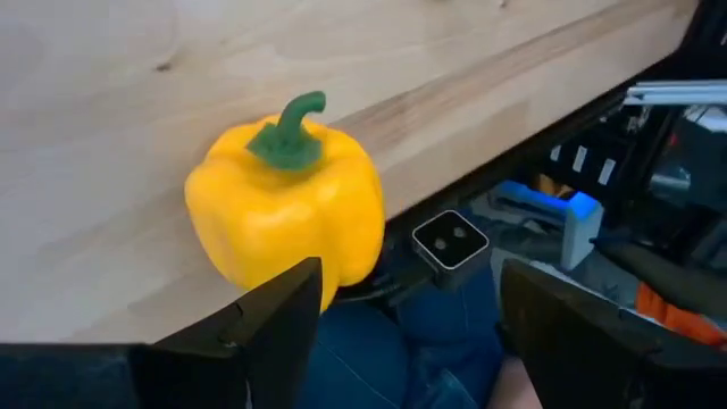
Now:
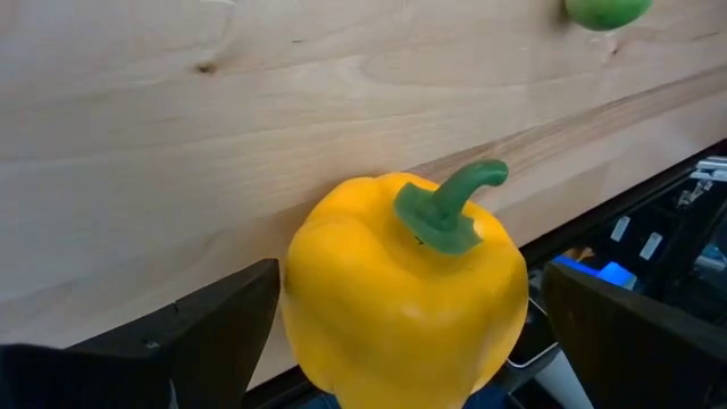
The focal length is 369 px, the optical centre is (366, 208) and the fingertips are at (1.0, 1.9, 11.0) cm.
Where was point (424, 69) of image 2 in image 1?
[327, 46]
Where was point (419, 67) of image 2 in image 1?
[323, 45]
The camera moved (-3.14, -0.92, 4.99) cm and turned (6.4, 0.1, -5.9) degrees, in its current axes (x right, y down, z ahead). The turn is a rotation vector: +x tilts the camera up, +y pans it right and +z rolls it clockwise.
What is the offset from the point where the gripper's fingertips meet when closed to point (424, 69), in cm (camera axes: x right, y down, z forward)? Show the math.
Same point in image 1: (327, 46)
Lens distortion: small
Corrected for the turn = (327, 46) rotated by (-6.4, -0.1, 5.9) degrees = (342, 90)
Disparity in x = 342 - 424 = -82 px
Pixels from centre = 342 - 366 = -24 px
Depth = (focal length * move right - pixels from centre * move ahead) / disparity = (369 * (-3.14) - (-24) * 4.99) / (-82) = (-1158.66 - (-119.76)) / (-82) = -1038.9 / (-82) = 12.7 cm
Right of the camera = (x - centre x) * depth / focal length = (424 - 366) * 12.7 / 369 = 2.0 cm
Down from the camera = (y - centre y) * depth / focal length = (69 - 208) * 12.7 / 369 = -4.8 cm
From the fingertips = (right, down, depth) - fingertips = (2.0, -4.8, 12.7) - (1.0, 1.9, 11.0) = (1.0, -6.7, 1.7) cm
Is that point where the fingertips would close? no
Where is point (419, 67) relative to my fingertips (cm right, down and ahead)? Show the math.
Same point in image 1: (323, 45)
Lens distortion: small
Corrected for the turn = (323, 45) rotated by (-6.4, -0.1, 5.9) degrees = (338, 89)
Disparity in x = 338 - 419 = -81 px
Pixels from centre = 338 - 366 = -28 px
Depth = (focal length * move right - pixels from centre * move ahead) / disparity = (369 * (-3.14) - (-28) * 4.99) / (-81) = (-1158.66 - (-139.72)) / (-81) = -1018.94 / (-81) = 12.6 cm
Right of the camera = (x - centre x) * depth / focal length = (419 - 366) * 12.6 / 369 = 1.8 cm
Down from the camera = (y - centre y) * depth / focal length = (67 - 208) * 12.6 / 369 = -4.8 cm
From the fingertips = (right, down, depth) - fingertips = (1.8, -4.8, 12.6) - (1.0, 1.9, 11.0) = (0.8, -6.7, 1.6) cm
Is that point where the fingertips would close? no
